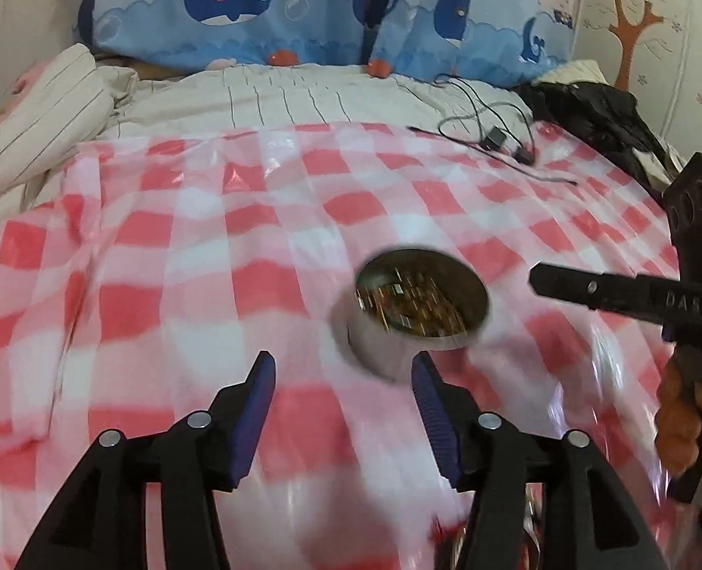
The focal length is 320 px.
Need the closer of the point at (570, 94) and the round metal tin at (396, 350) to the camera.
The round metal tin at (396, 350)
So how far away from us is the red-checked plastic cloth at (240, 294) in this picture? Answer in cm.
21.6 centimetres
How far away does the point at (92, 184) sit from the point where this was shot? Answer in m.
0.249 metres
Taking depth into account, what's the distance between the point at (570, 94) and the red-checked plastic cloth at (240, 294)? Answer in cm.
86.9 centimetres
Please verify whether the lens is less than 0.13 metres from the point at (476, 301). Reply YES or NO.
NO
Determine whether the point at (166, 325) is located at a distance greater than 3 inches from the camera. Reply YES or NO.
YES
